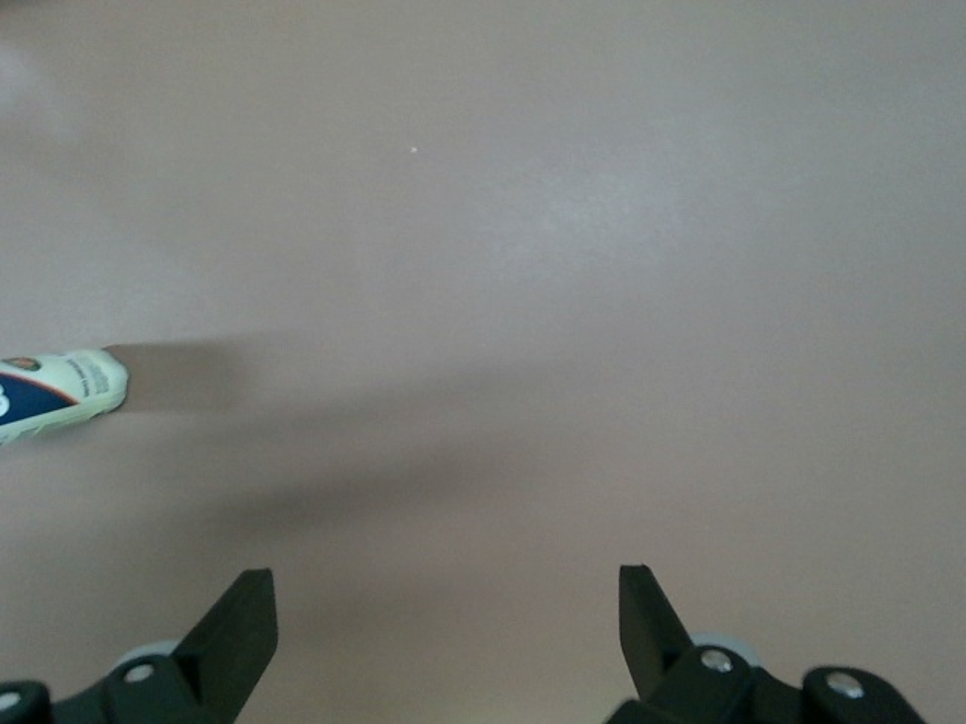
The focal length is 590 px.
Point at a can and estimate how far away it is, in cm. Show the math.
Position in the image: (56, 391)
Opposite edges: (58, 355), (66, 424)
Size in the image = √((66 − 58)² + (424 − 355)²) = 69 px
Real size ≈ 6.5 cm
Distance = focal length × real size ÷ size in the image = 590 × 6.5 ÷ 69 = 55.6 cm
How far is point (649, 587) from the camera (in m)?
0.133
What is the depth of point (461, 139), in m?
0.583
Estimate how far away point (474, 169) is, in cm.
58.6
